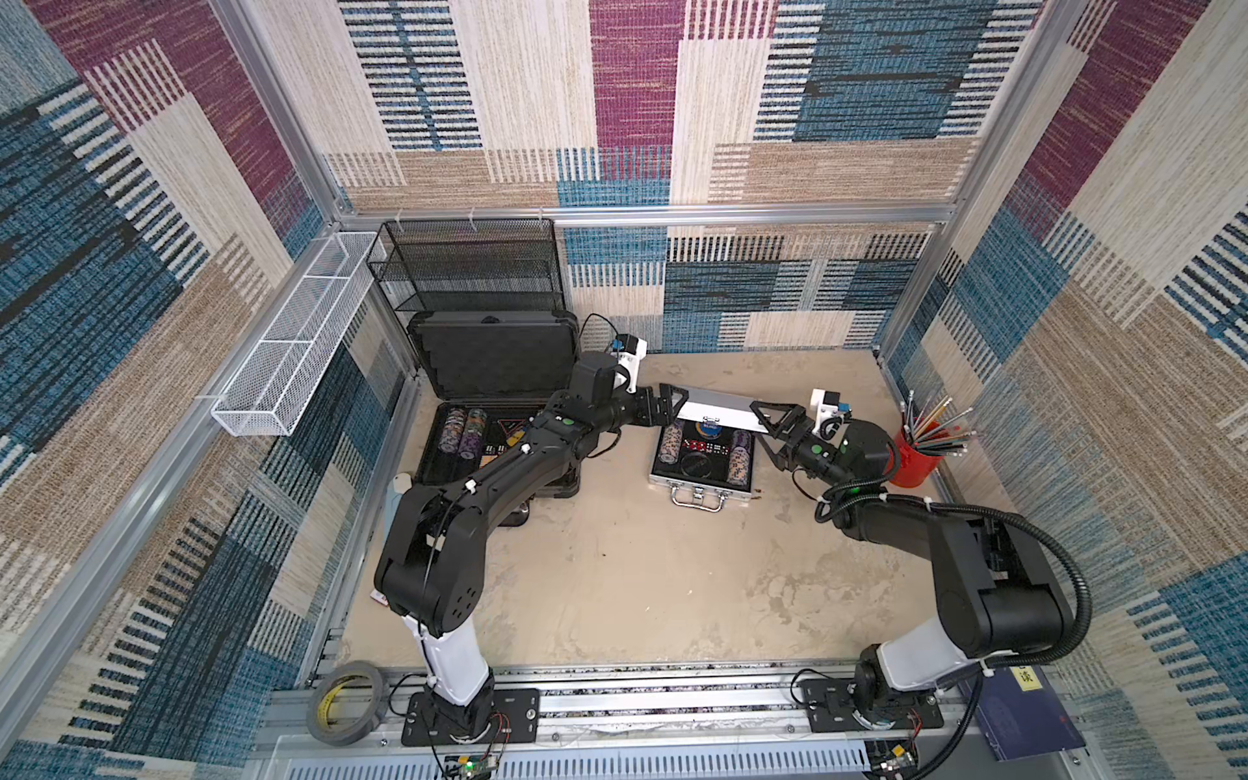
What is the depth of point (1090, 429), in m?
0.708
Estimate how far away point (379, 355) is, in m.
1.131
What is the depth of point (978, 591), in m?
0.466
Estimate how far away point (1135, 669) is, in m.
0.664
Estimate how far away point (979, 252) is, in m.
0.924
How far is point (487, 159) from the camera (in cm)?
88.3
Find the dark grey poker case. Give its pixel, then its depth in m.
(481, 374), 1.023 m
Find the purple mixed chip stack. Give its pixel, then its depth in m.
(470, 442), 1.021 m
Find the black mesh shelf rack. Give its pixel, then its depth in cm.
(441, 264), 105.5 cm
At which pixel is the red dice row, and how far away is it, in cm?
(689, 443), 104.1 cm
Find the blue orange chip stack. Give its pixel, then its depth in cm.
(448, 442), 102.2 cm
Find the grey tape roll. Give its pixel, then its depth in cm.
(372, 672), 77.1 cm
